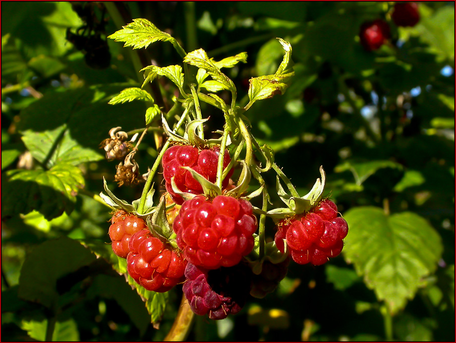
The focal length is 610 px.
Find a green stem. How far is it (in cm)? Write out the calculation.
Position in the image: (158, 164)
Edges: (137, 210), (186, 108)
Span in pixels = sqrt((186 - 137)^2 + (210 - 108)^2) = 113 px
Actual span: about 2.5 cm
Distance from the camera = focal length * actual span / span in pixels = 610 * 2.5 / 113 = 13.5 cm
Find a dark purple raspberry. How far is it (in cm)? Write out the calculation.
Position in the image: (217, 290)
Edges: (184, 293), (251, 286)
Span in pixels = sqrt((251 - 184)^2 + (293 - 286)^2) = 67 px
Actual span: about 1.5 cm
Distance from the camera = focal length * actual span / span in pixels = 610 * 1.5 / 67 = 13.7 cm
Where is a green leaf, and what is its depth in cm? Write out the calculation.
Position in the image: (391, 252)
Edges: (355, 207), (419, 286)
Span in pixels = sqrt((419 - 355)^2 + (286 - 207)^2) = 102 px
Actual span: about 4.0 cm
Distance from the camera = focal length * actual span / span in pixels = 610 * 4.0 / 102 = 23.9 cm
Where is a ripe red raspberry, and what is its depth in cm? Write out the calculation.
Position in the image: (215, 231)
Edges: (176, 235), (256, 227)
Span in pixels = sqrt((256 - 176)^2 + (235 - 227)^2) = 80 px
Actual span: about 1.7 cm
Distance from the camera = focal length * actual span / span in pixels = 610 * 1.7 / 80 = 13.0 cm
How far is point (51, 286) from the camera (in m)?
0.21
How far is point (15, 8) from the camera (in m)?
0.24
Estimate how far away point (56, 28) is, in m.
0.25
